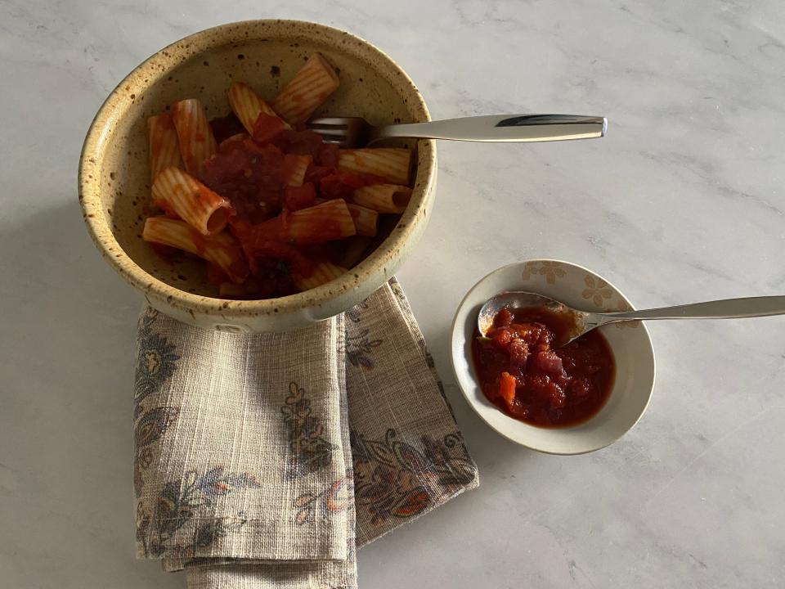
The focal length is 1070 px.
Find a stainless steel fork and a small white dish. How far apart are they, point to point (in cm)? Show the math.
Stainless steel fork: pixel (463, 129), depth ≈ 52.5 cm
Small white dish: pixel (616, 336), depth ≈ 56.4 cm
Difference in the image plane ≈ 13.2 cm
Depth difference = 56.4 - 52.5 = 3.9 cm
Distance = √(difference in the image plane² + depth difference²) = √(13.2² + 3.9²) = 13.8 cm
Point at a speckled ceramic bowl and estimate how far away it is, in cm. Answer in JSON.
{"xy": [212, 84], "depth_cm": 58.0}
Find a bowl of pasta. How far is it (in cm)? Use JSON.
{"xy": [255, 175], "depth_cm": 54.6}
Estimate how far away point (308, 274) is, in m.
0.533
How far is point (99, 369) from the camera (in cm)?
57.1
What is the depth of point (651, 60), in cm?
67.6
